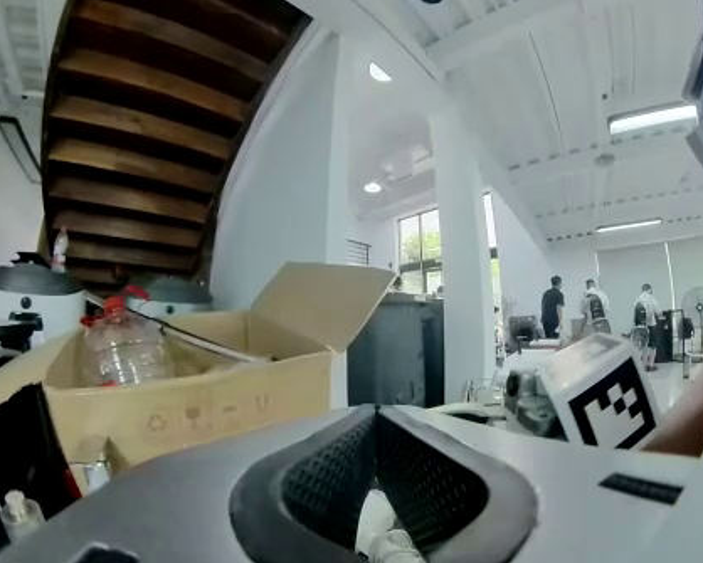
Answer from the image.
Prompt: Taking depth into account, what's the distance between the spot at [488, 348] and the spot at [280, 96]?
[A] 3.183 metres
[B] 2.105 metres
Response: [B] 2.105 metres

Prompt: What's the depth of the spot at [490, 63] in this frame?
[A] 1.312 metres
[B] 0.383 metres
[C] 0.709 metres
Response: [A] 1.312 metres

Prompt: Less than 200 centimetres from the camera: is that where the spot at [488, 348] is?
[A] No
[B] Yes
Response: [B] Yes

